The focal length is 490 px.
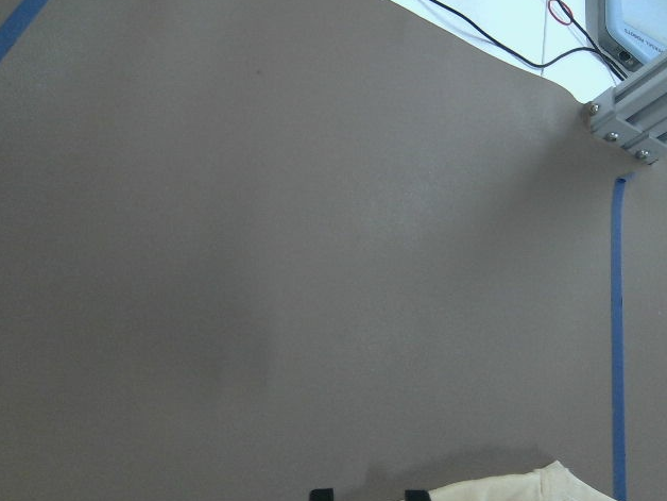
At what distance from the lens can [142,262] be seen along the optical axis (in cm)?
23.4

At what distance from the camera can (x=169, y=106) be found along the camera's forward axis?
0.269m

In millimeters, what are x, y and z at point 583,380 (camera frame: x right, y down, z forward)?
(155, 80, 304)

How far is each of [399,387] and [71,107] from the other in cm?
22.0

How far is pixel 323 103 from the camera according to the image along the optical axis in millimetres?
308

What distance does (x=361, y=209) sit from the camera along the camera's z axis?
11.44 inches

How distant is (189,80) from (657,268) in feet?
1.161

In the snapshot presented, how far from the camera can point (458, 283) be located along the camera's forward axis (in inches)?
11.65

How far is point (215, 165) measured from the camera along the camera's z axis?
26.6cm

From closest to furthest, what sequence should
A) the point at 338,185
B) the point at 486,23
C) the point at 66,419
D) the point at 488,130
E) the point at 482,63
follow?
the point at 66,419
the point at 338,185
the point at 488,130
the point at 482,63
the point at 486,23

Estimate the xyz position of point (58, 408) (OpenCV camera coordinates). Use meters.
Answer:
(-0.112, 0.065, 0.201)

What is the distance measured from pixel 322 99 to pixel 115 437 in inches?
8.57

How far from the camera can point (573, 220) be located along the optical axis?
0.353 m

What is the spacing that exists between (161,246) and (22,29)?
0.448 ft

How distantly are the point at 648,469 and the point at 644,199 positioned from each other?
0.674ft

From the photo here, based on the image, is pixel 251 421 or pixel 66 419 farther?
pixel 251 421

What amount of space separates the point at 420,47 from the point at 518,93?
3.43 inches

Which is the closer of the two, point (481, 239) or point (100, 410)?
point (100, 410)

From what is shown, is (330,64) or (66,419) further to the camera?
(330,64)

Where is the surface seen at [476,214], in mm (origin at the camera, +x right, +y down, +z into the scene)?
(93, -24, 322)

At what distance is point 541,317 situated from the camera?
0.310 m

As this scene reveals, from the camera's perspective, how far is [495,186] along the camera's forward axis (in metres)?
0.337

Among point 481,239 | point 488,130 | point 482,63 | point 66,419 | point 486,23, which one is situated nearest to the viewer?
point 66,419
